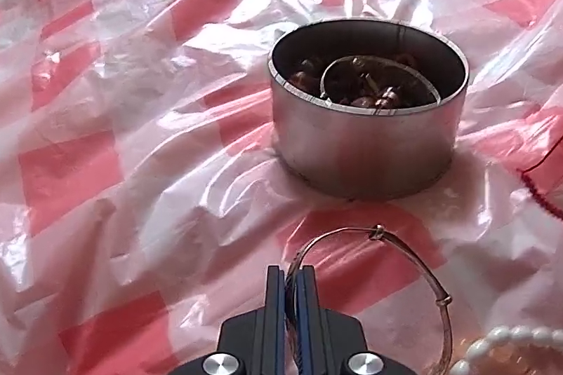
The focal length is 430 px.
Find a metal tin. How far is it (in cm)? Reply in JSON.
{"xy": [349, 152], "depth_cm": 18.4}
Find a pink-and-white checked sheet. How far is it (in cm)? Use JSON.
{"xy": [10, 212], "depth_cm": 18.9}
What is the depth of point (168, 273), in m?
0.178
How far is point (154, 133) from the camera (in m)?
0.223
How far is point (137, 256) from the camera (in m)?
0.179
